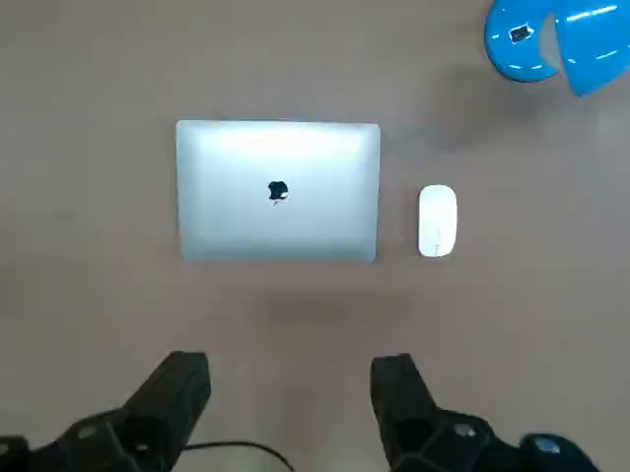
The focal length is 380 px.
**If you measured from the camera, would the blue desk lamp near column 525, row 38 or pixel column 114, row 362 be closer?
1. the blue desk lamp near column 525, row 38 2. pixel column 114, row 362**
1. the blue desk lamp near column 525, row 38

**distance camera the MacBook near column 278, row 192
1. 857 mm 2. 1261 mm 3. 397 mm 4. 583 mm**
4. 583 mm

**Can you tell if pixel column 582, row 85 is closer to the camera than pixel column 352, row 134?
1. Yes 2. No**
1. Yes

